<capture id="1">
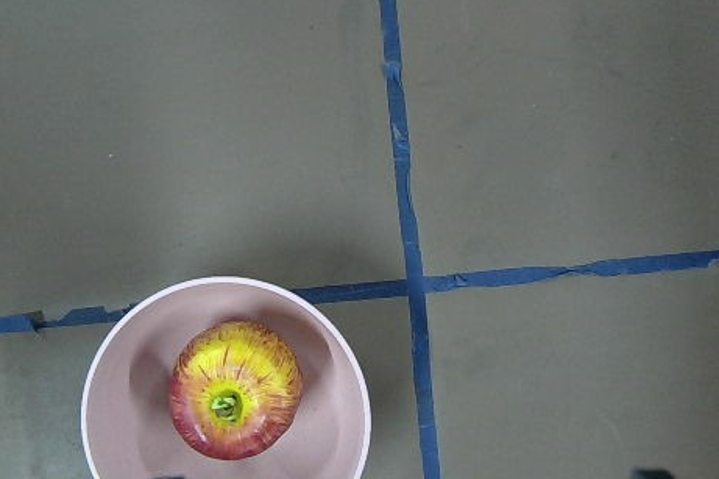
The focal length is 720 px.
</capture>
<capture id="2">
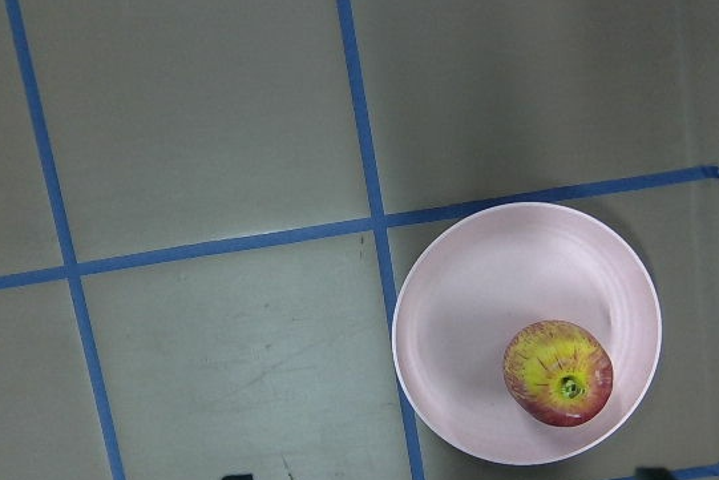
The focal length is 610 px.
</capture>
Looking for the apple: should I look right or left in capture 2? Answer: right
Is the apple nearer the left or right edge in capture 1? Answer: left
